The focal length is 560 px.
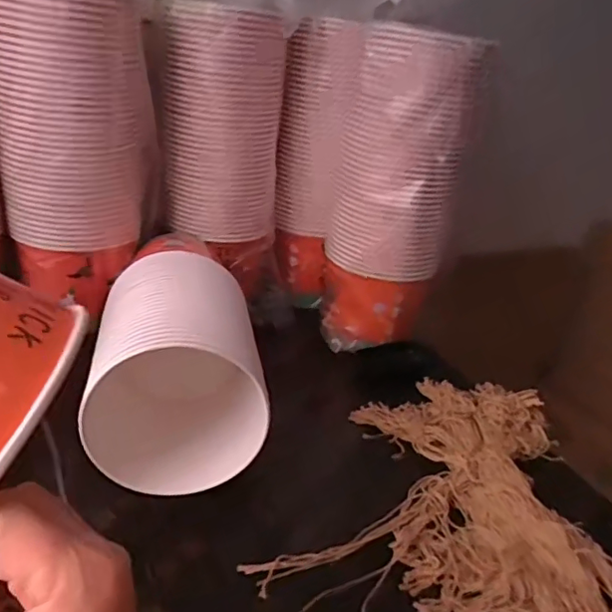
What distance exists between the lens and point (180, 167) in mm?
755

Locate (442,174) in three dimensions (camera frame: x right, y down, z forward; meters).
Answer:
(0.166, -0.160, 0.680)

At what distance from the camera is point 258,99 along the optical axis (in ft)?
2.372

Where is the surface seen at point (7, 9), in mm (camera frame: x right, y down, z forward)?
(-313, -311, 585)

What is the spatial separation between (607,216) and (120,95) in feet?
3.486

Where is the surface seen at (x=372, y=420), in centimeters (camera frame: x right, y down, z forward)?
(7.9, 13.6, 66.4)

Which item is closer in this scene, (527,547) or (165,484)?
(527,547)

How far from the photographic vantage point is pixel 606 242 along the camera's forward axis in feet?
4.220

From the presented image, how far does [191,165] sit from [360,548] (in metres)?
0.519

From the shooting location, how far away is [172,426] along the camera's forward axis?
598 mm

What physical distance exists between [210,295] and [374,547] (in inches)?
11.71

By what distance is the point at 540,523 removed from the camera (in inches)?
20.54

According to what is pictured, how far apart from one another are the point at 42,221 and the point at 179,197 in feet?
0.589

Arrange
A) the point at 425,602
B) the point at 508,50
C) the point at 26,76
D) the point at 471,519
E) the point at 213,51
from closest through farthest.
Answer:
the point at 425,602, the point at 471,519, the point at 26,76, the point at 213,51, the point at 508,50

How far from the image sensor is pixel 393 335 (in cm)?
80.1

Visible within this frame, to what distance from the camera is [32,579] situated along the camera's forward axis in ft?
0.636

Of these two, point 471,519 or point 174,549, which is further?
point 471,519

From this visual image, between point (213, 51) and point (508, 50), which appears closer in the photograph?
point (213, 51)

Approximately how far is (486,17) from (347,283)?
0.430 metres

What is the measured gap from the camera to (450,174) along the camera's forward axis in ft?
2.237

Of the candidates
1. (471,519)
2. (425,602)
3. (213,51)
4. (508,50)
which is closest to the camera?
(425,602)

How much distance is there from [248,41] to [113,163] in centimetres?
22.2

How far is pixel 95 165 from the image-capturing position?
66.3 centimetres
